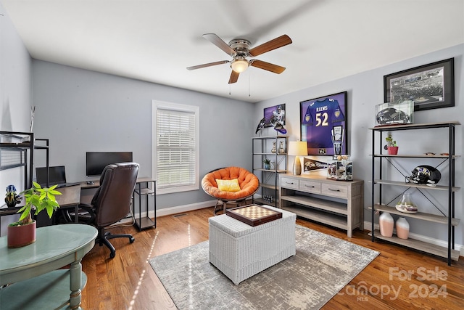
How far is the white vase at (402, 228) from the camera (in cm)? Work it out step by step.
Endpoints: (402, 217), (403, 239)
Actual span ~ 29.0 cm
Span in the image = sqrt((403 - 402)**2 + (239 - 217)**2) = 22 px
Focal length ~ 200 px
Depth = focal length * actual span / span in the image = 200 * 29.0 / 22 = 263.6 cm
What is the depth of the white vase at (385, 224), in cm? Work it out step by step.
Endpoints: (386, 212), (386, 237)
Actual span ~ 33.8 cm
Span in the image = 237 - 212 = 25 px
Depth = focal length * actual span / span in the image = 200 * 33.8 / 25 = 270.4 cm
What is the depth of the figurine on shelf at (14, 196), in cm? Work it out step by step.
Endpoints: (12, 184), (12, 207)
Actual span ~ 18.5 cm
Span in the image = 207 - 184 = 23 px
Depth = focal length * actual span / span in the image = 200 * 18.5 / 23 = 160.9 cm
